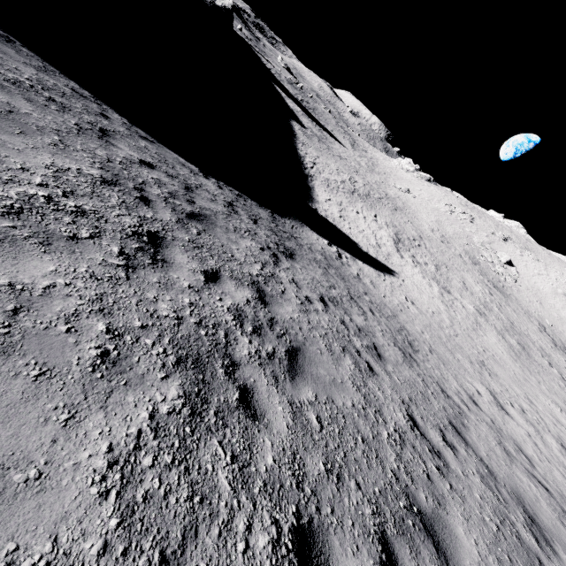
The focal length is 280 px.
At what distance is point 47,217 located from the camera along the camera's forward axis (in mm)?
3133

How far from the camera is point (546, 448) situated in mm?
10422

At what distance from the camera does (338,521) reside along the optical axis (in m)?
2.62

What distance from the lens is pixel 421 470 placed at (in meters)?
4.32

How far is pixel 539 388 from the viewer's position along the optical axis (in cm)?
1741

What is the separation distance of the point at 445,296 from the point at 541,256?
46.8 metres

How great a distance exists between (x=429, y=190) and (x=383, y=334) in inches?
2614

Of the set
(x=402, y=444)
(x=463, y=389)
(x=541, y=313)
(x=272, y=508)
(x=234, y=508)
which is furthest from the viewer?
(x=541, y=313)

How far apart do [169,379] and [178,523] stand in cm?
108

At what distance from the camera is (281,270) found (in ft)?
25.8

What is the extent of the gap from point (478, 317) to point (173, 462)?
90.0 feet

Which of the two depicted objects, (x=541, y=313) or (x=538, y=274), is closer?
(x=541, y=313)

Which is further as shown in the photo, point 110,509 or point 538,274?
point 538,274

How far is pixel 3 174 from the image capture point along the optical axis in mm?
3193

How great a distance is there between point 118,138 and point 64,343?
6.63 metres

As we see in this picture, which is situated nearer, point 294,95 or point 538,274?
point 538,274

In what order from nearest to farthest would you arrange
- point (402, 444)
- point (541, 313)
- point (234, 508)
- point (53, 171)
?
point (234, 508) < point (53, 171) < point (402, 444) < point (541, 313)

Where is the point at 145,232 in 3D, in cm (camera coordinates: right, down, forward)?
(-211, -78, 435)

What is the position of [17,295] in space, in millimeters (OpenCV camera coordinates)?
(-2091, 101, 2227)

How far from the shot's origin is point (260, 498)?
229 centimetres

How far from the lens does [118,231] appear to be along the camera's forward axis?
3.86 meters

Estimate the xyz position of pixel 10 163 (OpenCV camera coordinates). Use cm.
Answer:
(-330, -145, 342)

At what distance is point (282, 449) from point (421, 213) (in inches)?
2186
